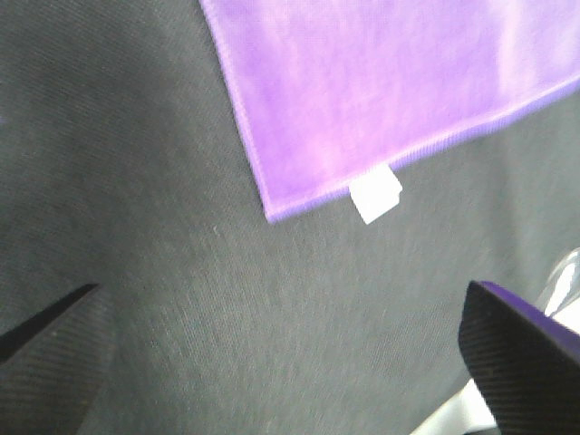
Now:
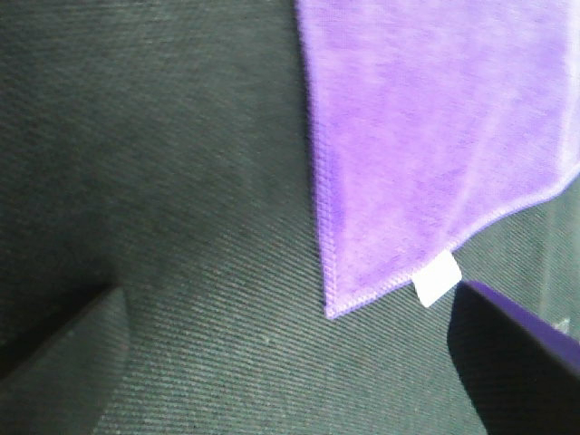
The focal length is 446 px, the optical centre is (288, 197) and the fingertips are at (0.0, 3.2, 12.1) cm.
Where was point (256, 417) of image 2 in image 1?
[216, 290]
